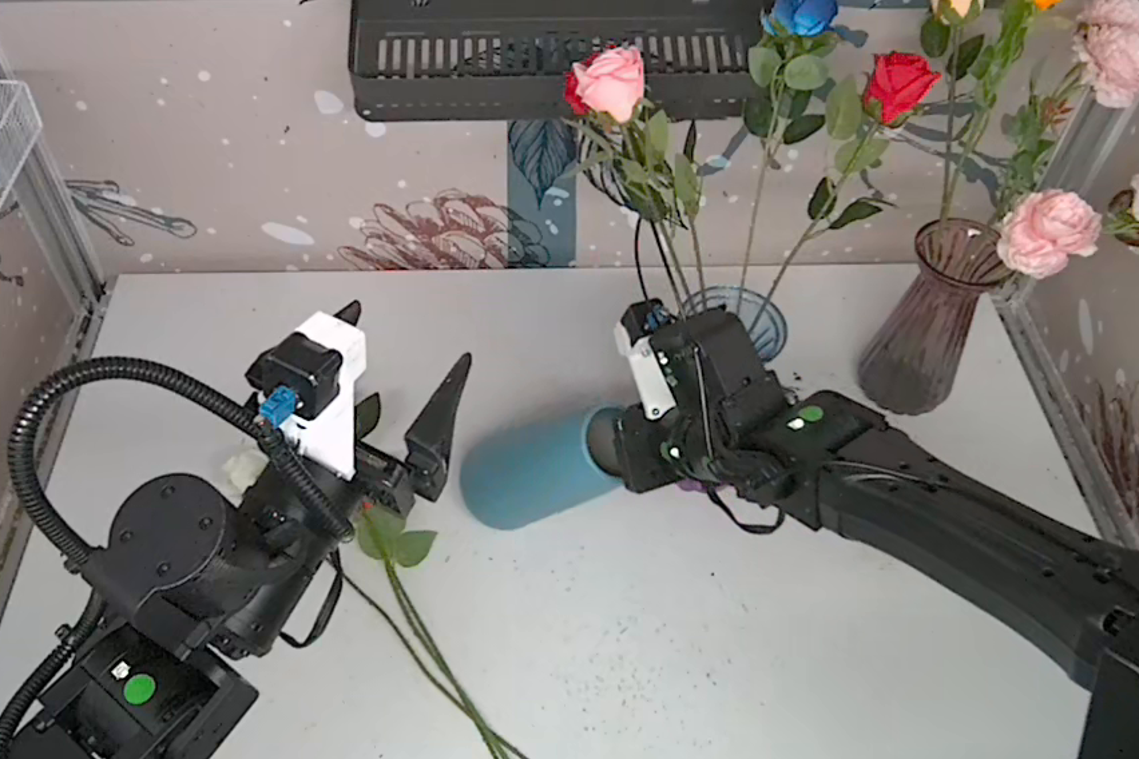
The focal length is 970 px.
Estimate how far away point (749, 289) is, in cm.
92.7
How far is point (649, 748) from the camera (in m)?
0.865
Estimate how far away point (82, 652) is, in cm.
51.7
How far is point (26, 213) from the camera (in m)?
1.165
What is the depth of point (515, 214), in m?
1.231
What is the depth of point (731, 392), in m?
0.664
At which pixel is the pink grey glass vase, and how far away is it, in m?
(912, 360), 1.071 m
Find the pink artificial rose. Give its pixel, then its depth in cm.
(633, 157), 84.5 cm
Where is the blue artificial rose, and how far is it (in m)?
(785, 110), 0.871 m
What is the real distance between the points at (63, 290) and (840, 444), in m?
1.035
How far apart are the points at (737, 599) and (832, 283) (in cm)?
50.2
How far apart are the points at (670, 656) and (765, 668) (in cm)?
8.8
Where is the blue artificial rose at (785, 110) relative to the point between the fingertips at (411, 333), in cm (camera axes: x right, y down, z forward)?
31.0, -20.8, 26.9
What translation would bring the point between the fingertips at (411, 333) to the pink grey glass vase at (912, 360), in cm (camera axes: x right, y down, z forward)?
50.8, 1.6, 46.9
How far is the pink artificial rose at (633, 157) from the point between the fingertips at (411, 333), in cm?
33.7
